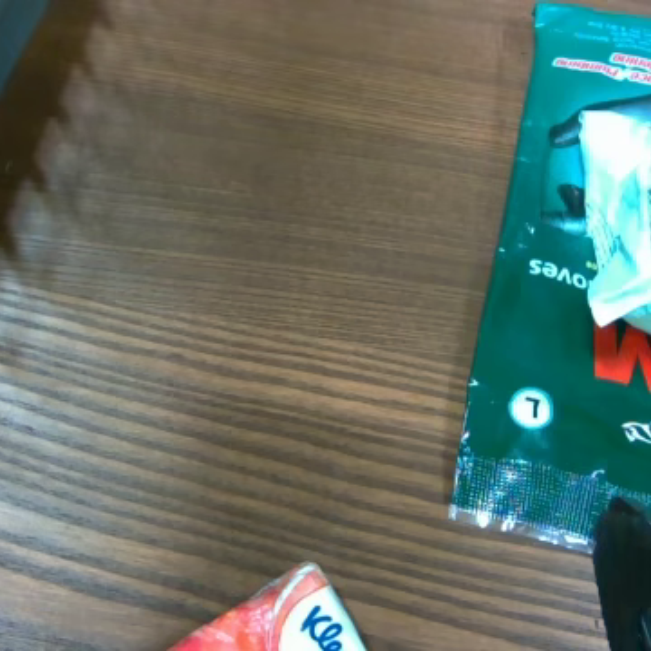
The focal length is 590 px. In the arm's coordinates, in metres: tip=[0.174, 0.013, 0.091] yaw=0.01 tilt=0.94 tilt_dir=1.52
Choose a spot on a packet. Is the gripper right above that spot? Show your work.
Packet: pixel (612, 415)
Where the gripper would land: (261, 579)
Error right in the image ~ 0.129 m
Error up in the image ~ 0.059 m
Image right, in the arm's axes = (cos(yaw), sin(yaw)) = (cos(0.01), sin(0.01)) = (1.000, 0.010)
Image up, in the arm's axes = (-sin(yaw), cos(yaw)) = (-0.010, 1.000)
Move = error right * image right + error up * image up = 0.129 * (1.000, 0.010) + 0.059 * (-0.010, 1.000) = (0.128, 0.060) m
New position = tip + move = (0.174, 0.013) + (0.128, 0.060) = (0.302, 0.073) m
Distance to move = sqrt(0.128**2 + 0.060**2) = 0.141 m
Lined up (within 0.02 m)? 0.141 >= 0.02, so no
